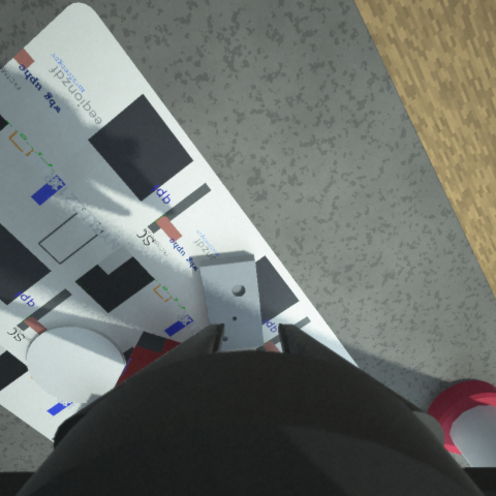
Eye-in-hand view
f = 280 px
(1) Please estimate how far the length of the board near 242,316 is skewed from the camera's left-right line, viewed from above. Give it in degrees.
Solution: approximately 84 deg
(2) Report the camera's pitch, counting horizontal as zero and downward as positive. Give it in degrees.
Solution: approximately 71 deg
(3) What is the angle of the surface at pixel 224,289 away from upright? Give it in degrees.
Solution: approximately 90 deg
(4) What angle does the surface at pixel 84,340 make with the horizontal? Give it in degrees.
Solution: approximately 0 deg
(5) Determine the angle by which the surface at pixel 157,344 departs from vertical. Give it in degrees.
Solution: approximately 0 deg
